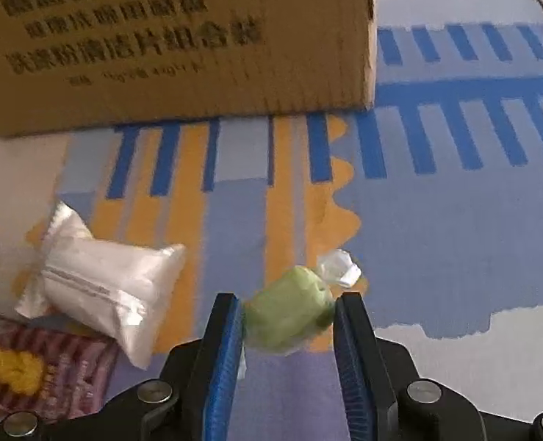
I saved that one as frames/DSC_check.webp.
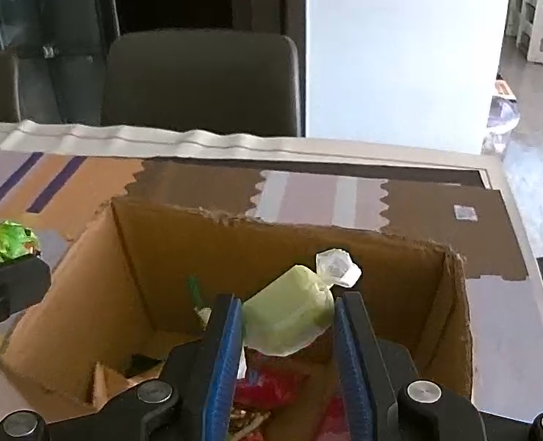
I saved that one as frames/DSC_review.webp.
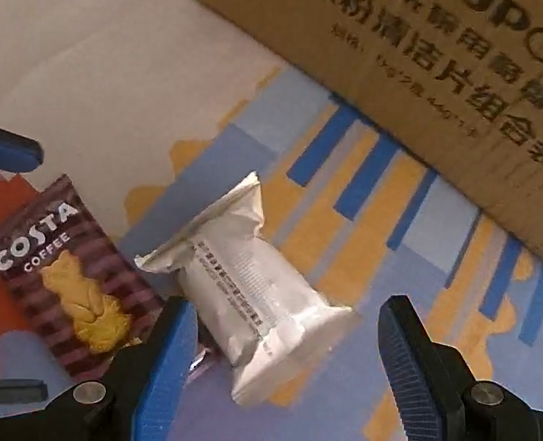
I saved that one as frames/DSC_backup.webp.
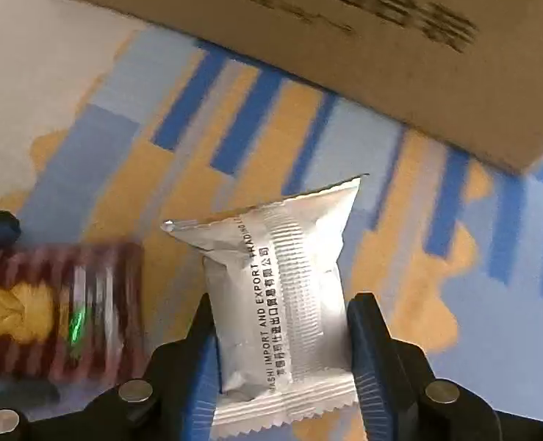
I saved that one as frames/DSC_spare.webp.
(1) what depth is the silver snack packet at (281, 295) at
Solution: 10.0cm.
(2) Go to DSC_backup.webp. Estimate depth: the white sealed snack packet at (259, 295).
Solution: 14.0cm.
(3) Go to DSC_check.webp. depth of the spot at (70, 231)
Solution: 17.5cm.
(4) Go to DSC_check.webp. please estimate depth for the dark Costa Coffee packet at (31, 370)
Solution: 15.8cm.
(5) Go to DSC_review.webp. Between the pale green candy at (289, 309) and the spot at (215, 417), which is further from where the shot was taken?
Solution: The pale green candy at (289, 309).
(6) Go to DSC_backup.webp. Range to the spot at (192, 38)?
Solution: 20.8cm.
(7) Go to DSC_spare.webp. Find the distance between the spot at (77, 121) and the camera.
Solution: 15.9cm.
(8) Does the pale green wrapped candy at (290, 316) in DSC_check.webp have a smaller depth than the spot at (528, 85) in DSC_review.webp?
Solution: Yes.
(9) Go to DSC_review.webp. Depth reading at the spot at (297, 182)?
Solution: 57.6cm.
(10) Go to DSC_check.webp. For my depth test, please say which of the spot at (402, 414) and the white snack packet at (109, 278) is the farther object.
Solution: The white snack packet at (109, 278).
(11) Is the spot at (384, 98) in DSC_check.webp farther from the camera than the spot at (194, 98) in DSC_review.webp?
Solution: No.
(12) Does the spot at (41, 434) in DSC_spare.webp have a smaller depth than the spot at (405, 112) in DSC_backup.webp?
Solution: Yes.
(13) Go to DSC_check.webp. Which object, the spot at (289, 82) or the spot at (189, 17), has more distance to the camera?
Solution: The spot at (289, 82).
